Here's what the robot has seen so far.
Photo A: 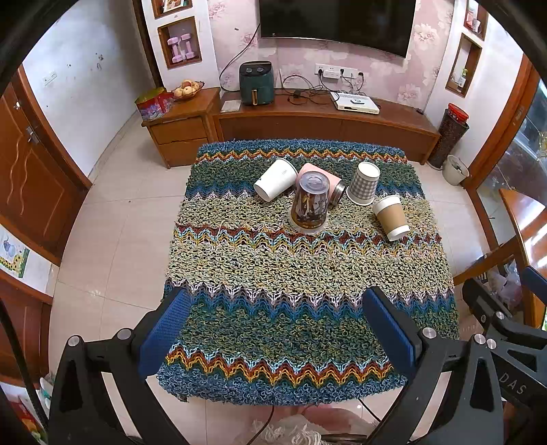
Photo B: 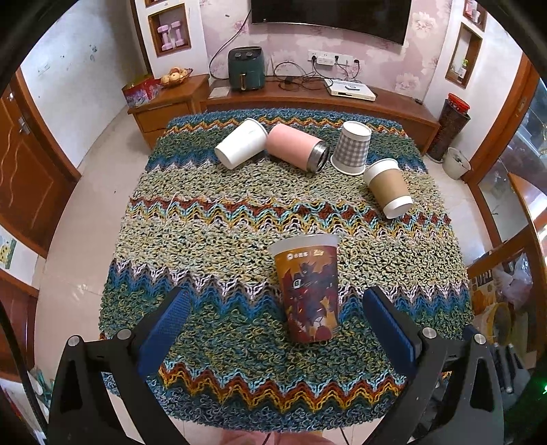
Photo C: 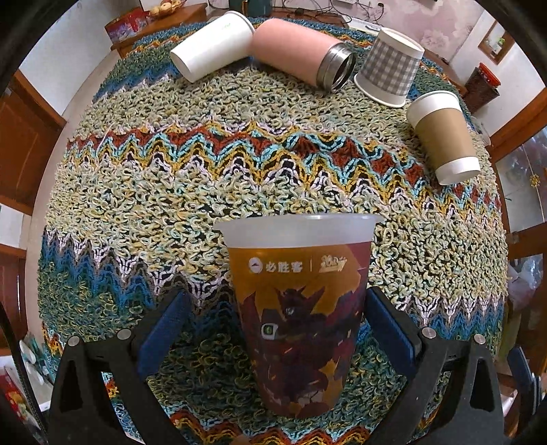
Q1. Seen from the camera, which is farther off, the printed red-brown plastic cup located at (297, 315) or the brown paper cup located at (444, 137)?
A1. the brown paper cup

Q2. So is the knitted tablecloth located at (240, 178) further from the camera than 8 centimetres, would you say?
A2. yes

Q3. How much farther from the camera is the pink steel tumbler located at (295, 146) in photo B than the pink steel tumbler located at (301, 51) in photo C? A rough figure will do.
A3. 19 centimetres

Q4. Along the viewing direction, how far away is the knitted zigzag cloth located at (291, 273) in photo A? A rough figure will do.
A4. roughly 39 centimetres

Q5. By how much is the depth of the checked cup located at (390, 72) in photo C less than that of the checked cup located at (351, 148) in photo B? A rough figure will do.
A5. 18 centimetres

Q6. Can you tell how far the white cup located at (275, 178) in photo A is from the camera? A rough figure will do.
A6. roughly 44 centimetres

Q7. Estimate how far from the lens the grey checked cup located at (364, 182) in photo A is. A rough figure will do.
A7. roughly 41 centimetres

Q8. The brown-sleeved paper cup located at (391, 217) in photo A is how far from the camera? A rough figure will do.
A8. roughly 38 centimetres

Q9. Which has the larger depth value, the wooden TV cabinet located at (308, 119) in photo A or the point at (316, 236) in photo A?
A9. the wooden TV cabinet located at (308, 119) in photo A

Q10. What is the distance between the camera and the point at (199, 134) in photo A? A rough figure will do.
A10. roughly 122 centimetres

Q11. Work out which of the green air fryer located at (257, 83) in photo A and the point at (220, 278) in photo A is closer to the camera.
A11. the point at (220, 278) in photo A

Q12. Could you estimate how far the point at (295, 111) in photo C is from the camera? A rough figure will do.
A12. roughly 18 centimetres

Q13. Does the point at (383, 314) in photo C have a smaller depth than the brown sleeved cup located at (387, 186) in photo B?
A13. yes

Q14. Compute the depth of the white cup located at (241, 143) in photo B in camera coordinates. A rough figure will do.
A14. roughly 34 centimetres

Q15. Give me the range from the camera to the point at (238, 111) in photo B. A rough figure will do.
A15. roughly 48 centimetres

